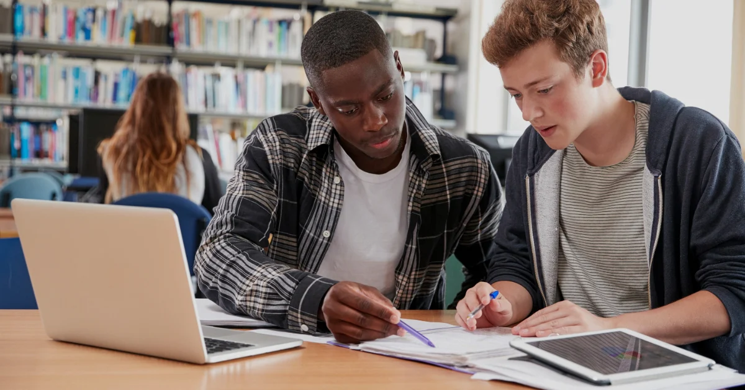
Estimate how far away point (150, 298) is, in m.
0.918
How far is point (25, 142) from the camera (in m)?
5.141
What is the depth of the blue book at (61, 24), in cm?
506.6
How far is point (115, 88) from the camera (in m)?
5.152
